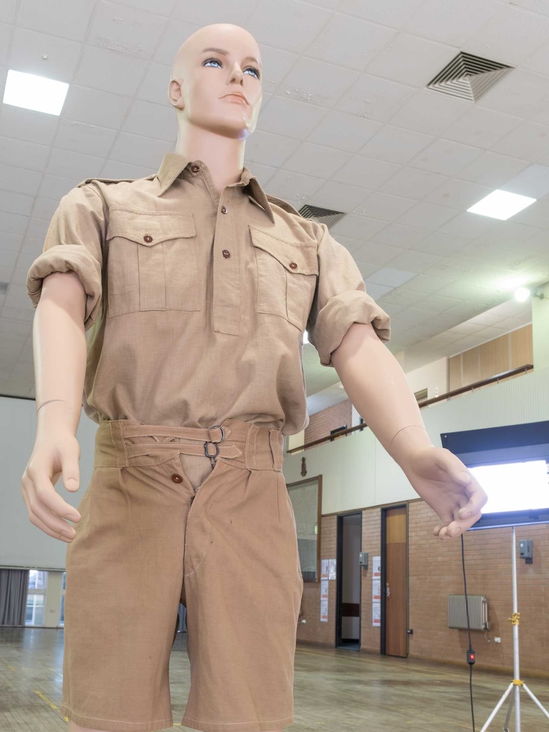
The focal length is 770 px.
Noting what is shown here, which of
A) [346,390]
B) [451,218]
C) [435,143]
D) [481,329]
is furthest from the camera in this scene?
[481,329]

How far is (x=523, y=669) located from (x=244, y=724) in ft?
32.0

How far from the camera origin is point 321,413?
18.4 meters

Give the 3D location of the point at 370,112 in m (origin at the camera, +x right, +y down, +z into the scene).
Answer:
(0.86, -2.26, 6.84)

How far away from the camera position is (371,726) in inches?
201

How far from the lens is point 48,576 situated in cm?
2019

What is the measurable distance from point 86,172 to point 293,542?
7580 mm

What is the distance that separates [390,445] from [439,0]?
5263 mm

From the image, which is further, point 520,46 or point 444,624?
point 444,624

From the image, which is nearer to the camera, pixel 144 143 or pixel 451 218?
pixel 144 143

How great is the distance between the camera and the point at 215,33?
1.38 metres

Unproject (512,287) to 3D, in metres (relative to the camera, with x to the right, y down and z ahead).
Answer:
(3.34, -1.10, 10.77)

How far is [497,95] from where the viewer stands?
655 centimetres

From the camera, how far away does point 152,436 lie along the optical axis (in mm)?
1090

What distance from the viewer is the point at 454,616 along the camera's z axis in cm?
1074

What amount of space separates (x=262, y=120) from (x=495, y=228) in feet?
11.0

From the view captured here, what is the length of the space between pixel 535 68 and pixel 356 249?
383cm

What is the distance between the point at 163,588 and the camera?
1.03m

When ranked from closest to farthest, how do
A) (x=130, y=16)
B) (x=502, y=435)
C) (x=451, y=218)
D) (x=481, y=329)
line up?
(x=502, y=435)
(x=130, y=16)
(x=451, y=218)
(x=481, y=329)

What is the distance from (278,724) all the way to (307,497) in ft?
49.0

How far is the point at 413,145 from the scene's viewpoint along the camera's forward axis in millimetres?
7324

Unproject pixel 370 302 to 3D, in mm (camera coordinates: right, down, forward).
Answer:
(156, -103, 1247)

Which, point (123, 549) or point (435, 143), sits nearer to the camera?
point (123, 549)
